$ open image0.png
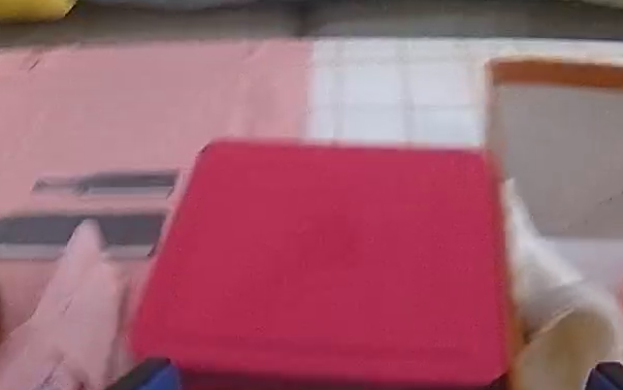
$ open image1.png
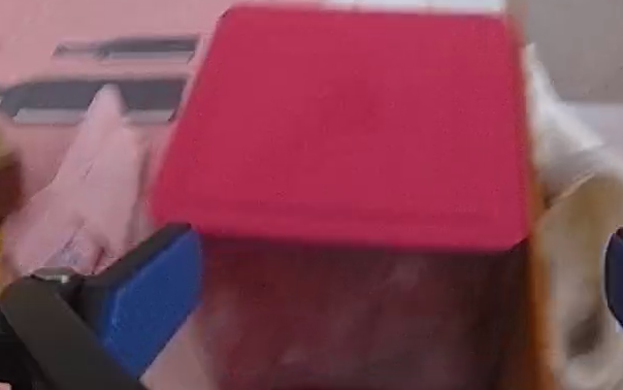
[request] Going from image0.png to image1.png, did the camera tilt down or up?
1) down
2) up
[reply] 1)
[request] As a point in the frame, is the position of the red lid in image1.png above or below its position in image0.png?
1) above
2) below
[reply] 1)
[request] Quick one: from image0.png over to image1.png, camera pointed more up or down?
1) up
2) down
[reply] 2)
